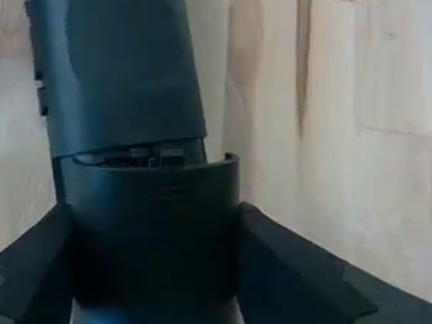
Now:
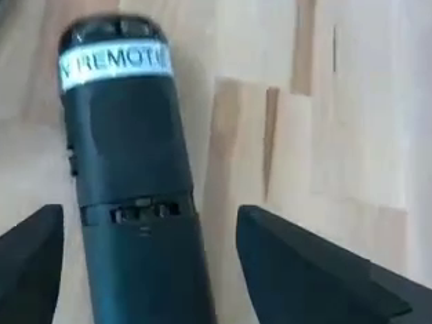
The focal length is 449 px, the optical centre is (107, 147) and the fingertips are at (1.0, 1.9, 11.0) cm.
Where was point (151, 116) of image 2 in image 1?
[148, 29]
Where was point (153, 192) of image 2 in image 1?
[152, 138]
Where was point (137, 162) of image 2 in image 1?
[129, 93]
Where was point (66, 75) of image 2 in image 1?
out of view
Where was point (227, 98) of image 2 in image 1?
[246, 7]
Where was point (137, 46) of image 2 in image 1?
out of view
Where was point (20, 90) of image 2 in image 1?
out of view
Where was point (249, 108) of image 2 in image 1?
[274, 19]
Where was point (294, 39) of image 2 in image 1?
out of view
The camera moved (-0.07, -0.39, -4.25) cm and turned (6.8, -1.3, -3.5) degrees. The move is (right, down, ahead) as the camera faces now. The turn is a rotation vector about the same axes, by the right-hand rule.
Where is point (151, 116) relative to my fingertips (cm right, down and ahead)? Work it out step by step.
In image 1: (148, 29)
Lens distortion: small
With the camera's turn undone = (148, 29) rotated by (-6.8, 1.3, 3.5) degrees = (163, 87)
Disparity in y = 87 - 116 = -29 px
Pixels from centre = 87 - 147 = -60 px
Depth = (focal length * move down - pixels from centre * move ahead) / disparity = (449 * (-0.39) - (-60) * (-4.25)) / (-29) = (-175.11 - 255) / (-29) = -430.11 / (-29) = 14.8 cm
Right of the camera = (x - centre x) * depth / focal length = (151 - 107) * 14.8 / 449 = 1.5 cm
Down from the camera = (y - centre y) * depth / focal length = (116 - 147) * 14.8 / 449 = -1.0 cm
Offset = (right, down, depth) - fingertips = (1.5, -1.0, 14.8) - (1.0, 1.9, 11.0) = (0.5, -2.9, 3.8) cm
Between the fingers? no
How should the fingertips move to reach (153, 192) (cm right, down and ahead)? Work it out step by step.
In image 1: (152, 138)
Lens distortion: small
With the camera's turn undone = (152, 138) rotated by (-6.8, 1.3, 3.5) degrees = (161, 195)
Disparity in x = 161 - 153 = 8 px, too small to triangulate
Depth by eye ~ 14.9 cm
Right of the camera = (x - centre x) * depth / focal length = (153 - 107) * 14.9 / 449 = 1.5 cm
Down from the camera = (y - centre y) * depth / focal length = (192 - 147) * 14.9 / 449 = 1.5 cm
Offset = (right, down, depth) - fingertips = (1.5, 1.5, 14.9) - (1.0, 1.9, 11.0) = (0.5, -0.4, 3.9) cm
Between the fingers? no
